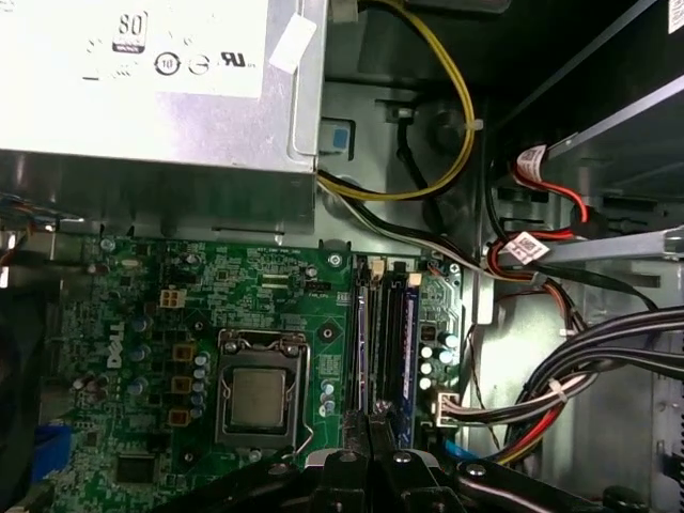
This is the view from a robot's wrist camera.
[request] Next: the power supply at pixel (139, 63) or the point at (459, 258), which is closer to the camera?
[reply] That would be the power supply at pixel (139, 63).
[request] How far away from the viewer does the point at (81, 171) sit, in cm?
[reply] About 12.7 cm from the camera.
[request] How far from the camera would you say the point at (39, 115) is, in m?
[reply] I'd say 0.108 m.
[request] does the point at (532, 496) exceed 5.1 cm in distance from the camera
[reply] Yes.
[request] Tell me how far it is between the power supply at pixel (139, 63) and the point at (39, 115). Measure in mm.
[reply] Around 29 mm, point to point.
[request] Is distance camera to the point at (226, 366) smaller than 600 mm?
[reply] Yes.
